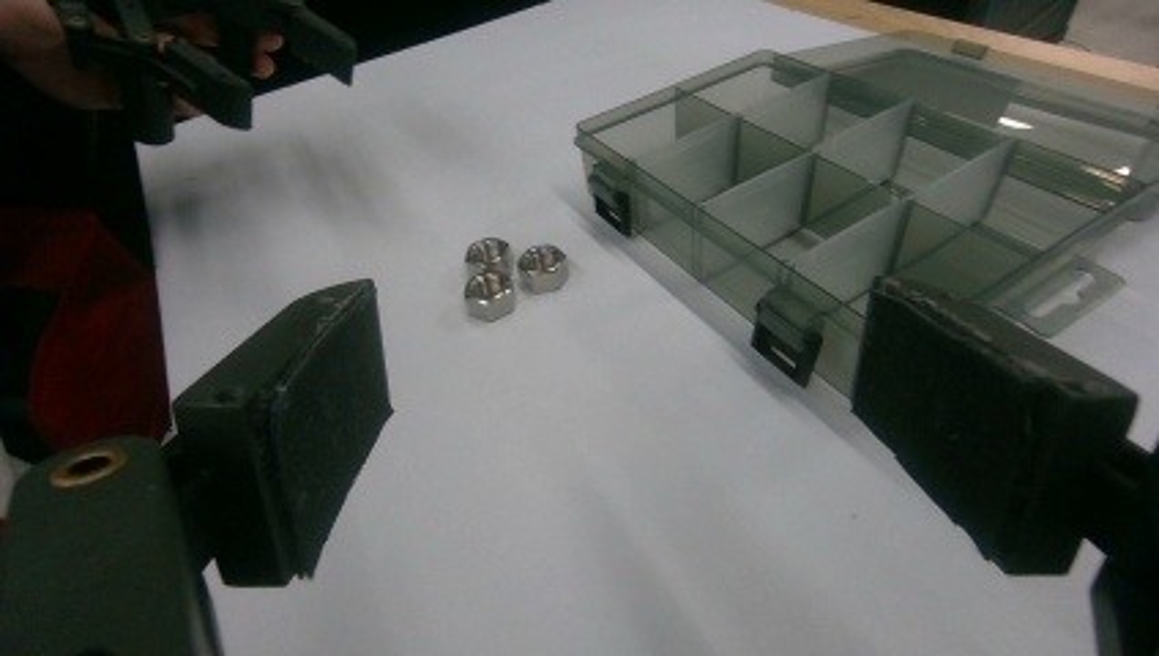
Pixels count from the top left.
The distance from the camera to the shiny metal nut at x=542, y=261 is 281 mm.
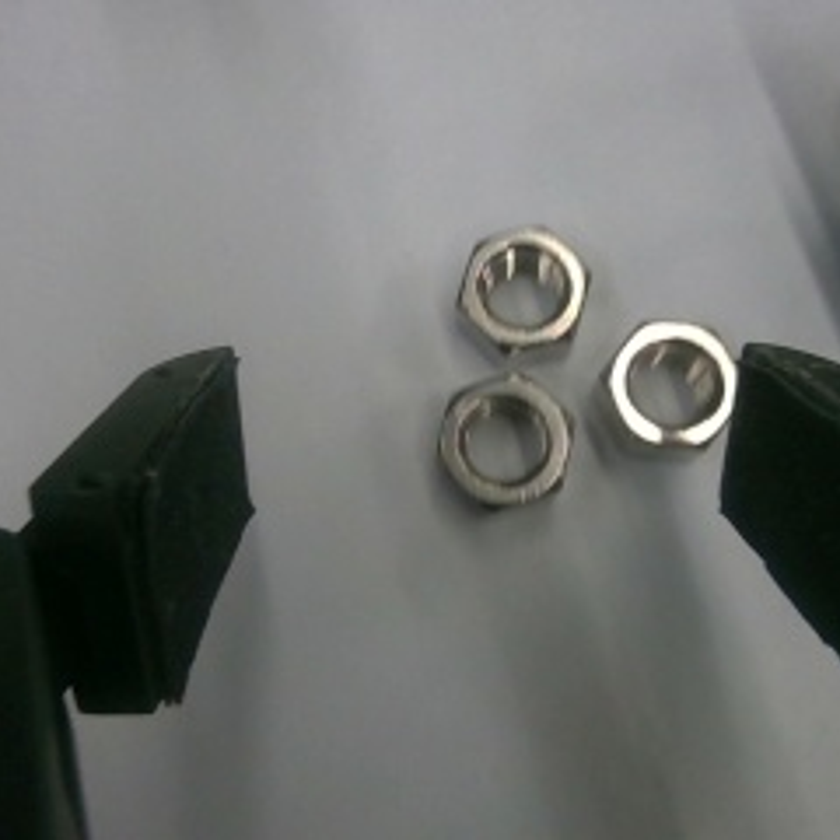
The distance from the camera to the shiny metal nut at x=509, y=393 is 128 mm.
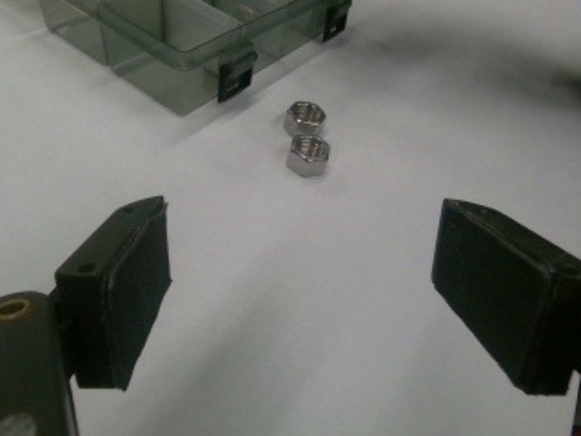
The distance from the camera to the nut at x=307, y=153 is 205 mm.
